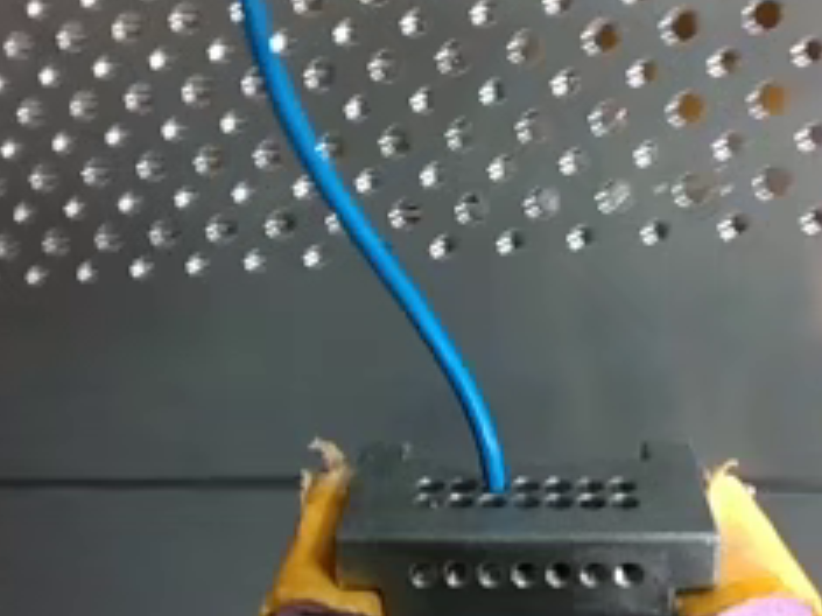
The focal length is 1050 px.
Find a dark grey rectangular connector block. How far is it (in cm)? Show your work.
Pixel: (582, 544)
Edges: (341, 532), (715, 532)
Apparent span = 715 - 341 = 374 px
Physical span ≈ 3.9 cm
Depth = focal length * physical span / apparent span = 1050 * 3.9 / 374 = 10.9 cm
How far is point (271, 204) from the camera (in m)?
0.31
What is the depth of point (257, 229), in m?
0.31
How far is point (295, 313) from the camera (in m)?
0.31
